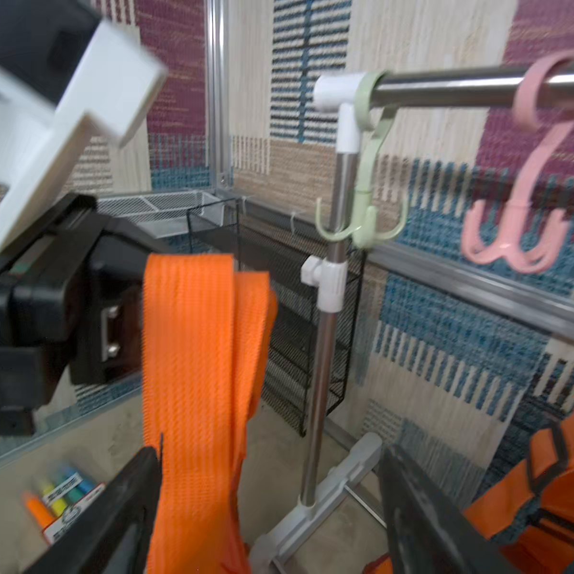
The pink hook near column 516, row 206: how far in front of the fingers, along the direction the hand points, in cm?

Looks like 14.3 centimeters.

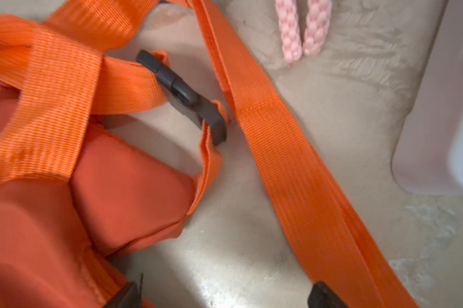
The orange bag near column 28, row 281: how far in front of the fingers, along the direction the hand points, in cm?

Looks like 2.0 centimeters.

